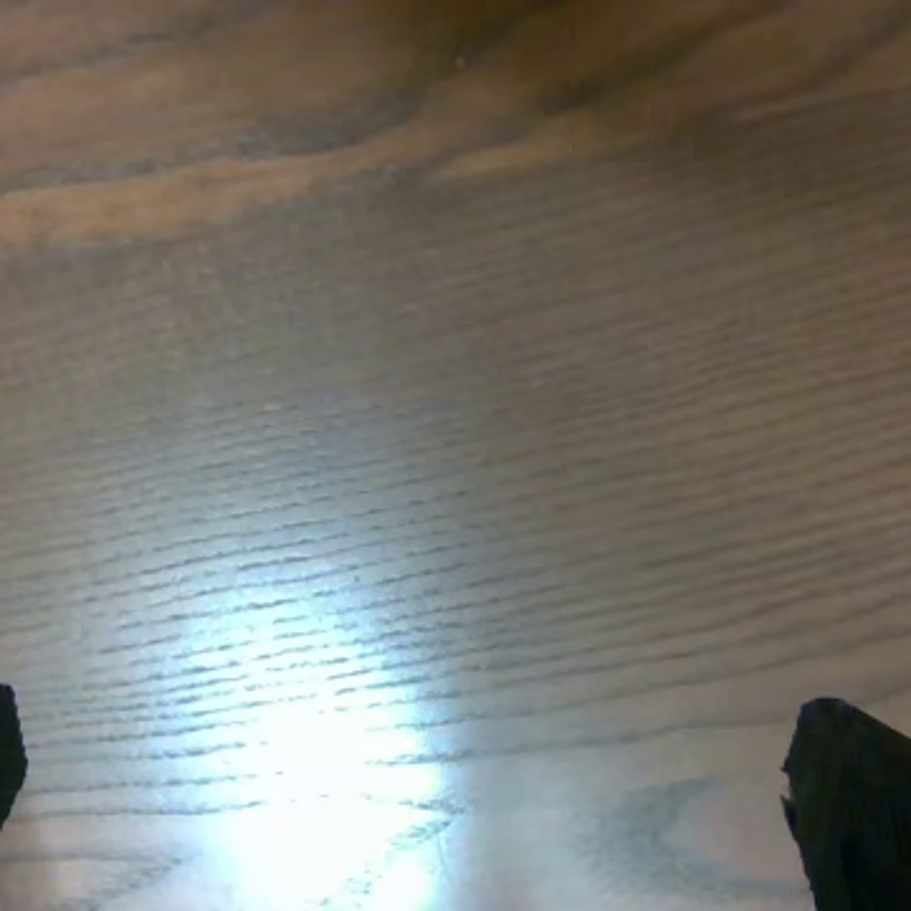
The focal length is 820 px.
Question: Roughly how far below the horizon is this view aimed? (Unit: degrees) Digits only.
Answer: 78

